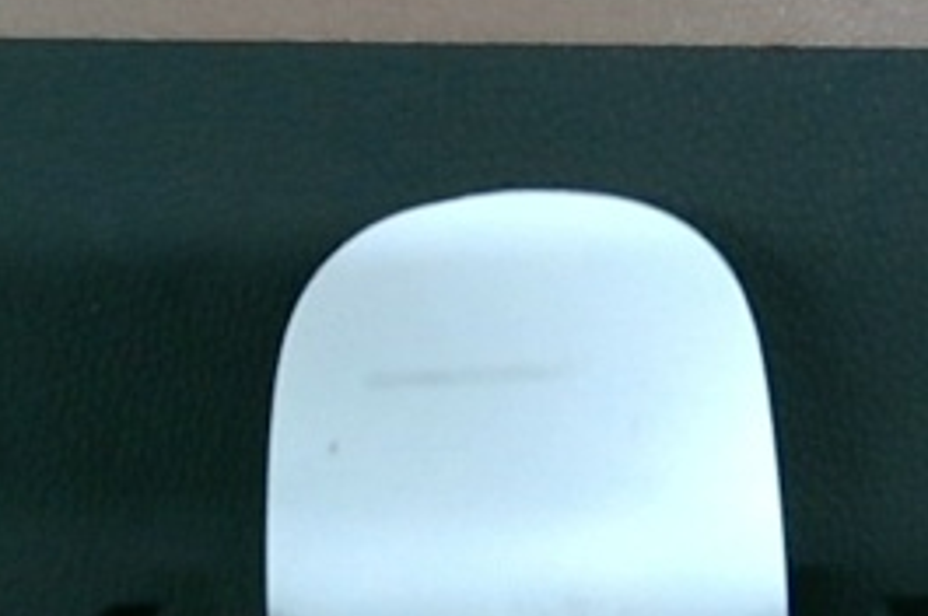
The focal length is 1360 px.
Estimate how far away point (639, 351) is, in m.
0.16
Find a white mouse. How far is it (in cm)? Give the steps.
Location: (534, 498)
Opposite edges: (268, 589), (783, 565)
Size in the image = sqrt((783 - 268)^2 + (589 - 565)^2) = 516 px
Real size: about 5.9 cm
Distance from the camera = focal length * real size / size in the image = 1360 * 5.9 / 516 = 15.6 cm
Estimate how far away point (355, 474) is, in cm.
15.5
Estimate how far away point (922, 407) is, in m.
0.17
